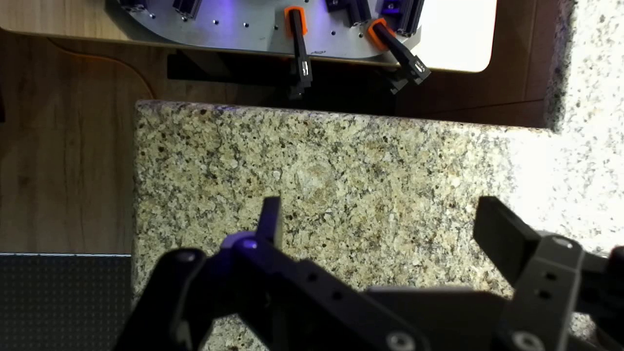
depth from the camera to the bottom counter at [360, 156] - 476 millimetres
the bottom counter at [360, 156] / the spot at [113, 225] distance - 1151 millimetres
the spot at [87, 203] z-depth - 1269 millimetres
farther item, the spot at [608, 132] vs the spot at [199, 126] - the spot at [608, 132]
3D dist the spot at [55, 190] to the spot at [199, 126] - 1112 millimetres
